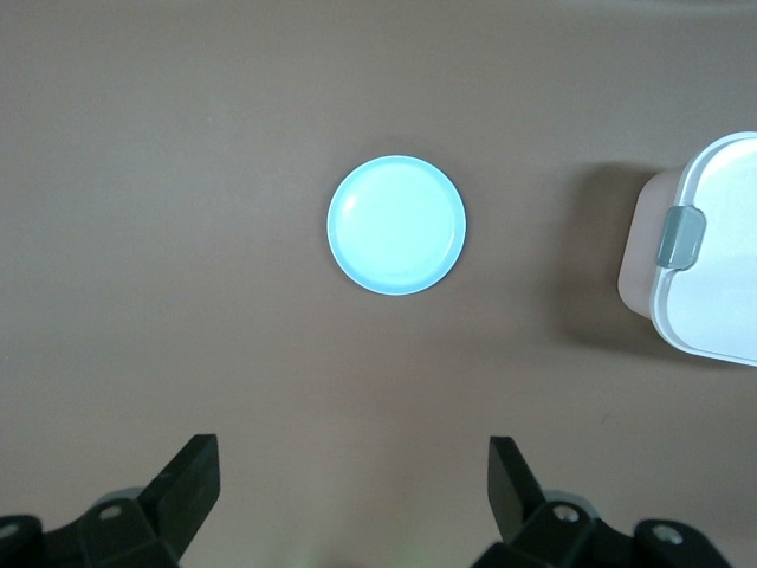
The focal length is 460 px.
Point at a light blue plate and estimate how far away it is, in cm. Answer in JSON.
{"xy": [396, 226], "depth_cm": 62.6}
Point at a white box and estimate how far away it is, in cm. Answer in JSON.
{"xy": [722, 297], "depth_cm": 48.5}
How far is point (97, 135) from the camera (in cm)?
62.2
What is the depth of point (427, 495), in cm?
68.7
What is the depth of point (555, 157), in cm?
61.7
